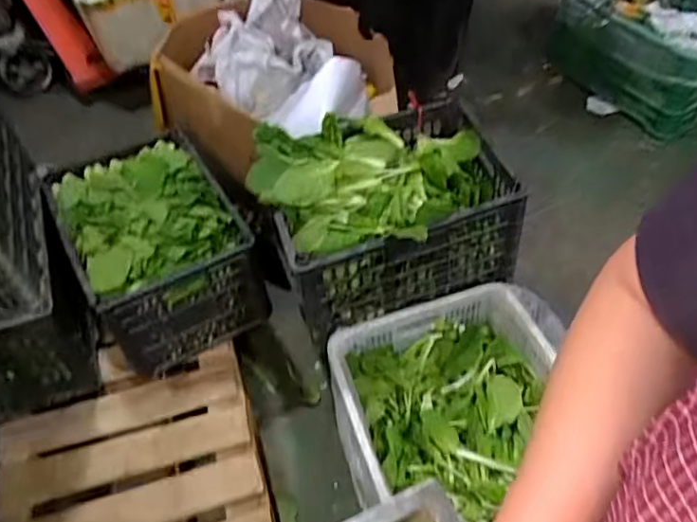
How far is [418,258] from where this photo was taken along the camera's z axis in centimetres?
115.6

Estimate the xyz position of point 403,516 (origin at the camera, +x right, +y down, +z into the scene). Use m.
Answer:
(0.047, 0.217, 0.504)

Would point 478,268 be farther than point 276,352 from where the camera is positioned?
No

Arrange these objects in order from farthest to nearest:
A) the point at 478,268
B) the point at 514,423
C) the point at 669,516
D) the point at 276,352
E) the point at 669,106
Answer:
the point at 669,106
the point at 276,352
the point at 478,268
the point at 514,423
the point at 669,516

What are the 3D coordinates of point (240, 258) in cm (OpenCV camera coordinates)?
(-22.5, -0.5, 130.2)

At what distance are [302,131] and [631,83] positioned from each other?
112.1cm

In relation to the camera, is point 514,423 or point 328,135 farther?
point 328,135

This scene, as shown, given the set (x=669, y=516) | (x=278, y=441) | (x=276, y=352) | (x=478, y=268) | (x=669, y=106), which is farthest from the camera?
(x=669, y=106)

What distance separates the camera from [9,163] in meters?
1.301

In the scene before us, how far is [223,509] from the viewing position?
3.915 ft

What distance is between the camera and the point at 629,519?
23.1cm

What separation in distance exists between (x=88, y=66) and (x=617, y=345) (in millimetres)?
2317

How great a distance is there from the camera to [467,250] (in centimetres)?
119.2

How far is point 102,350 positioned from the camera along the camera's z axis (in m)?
1.468

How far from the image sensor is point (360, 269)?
112.4cm

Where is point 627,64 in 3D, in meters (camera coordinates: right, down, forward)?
(0.930, -0.655, 1.970)

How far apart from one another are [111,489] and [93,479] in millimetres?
45

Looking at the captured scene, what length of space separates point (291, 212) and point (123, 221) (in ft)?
1.388

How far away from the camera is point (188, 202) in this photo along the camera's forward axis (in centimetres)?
134.1

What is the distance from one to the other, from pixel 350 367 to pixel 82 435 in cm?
58.9

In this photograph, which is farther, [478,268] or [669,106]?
[669,106]

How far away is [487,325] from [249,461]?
1.879ft

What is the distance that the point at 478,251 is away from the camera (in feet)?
3.943
